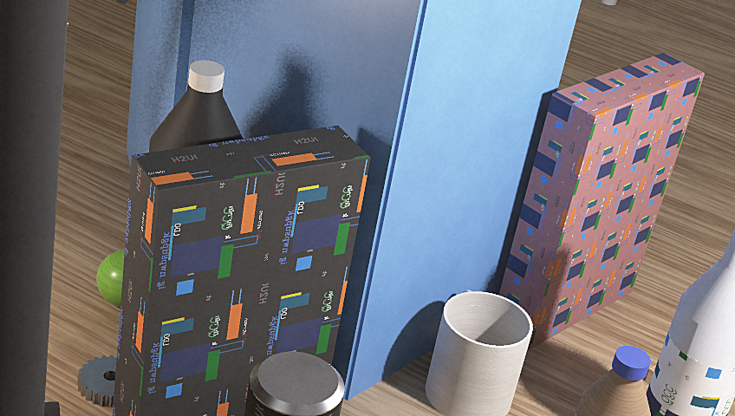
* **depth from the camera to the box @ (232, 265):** 1.078 m
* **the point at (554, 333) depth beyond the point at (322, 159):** 0.333 m
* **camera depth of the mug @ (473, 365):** 1.230 m
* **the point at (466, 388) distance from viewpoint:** 1.246 m
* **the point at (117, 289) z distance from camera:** 1.302 m
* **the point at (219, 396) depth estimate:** 1.156 m
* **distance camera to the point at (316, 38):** 1.136 m
